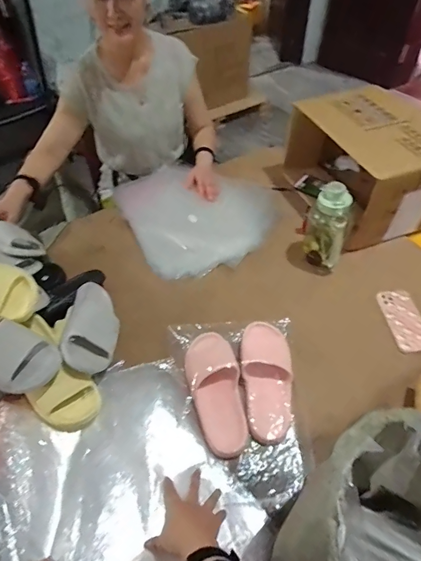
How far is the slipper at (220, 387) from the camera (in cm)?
76.7
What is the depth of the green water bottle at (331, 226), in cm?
92.3
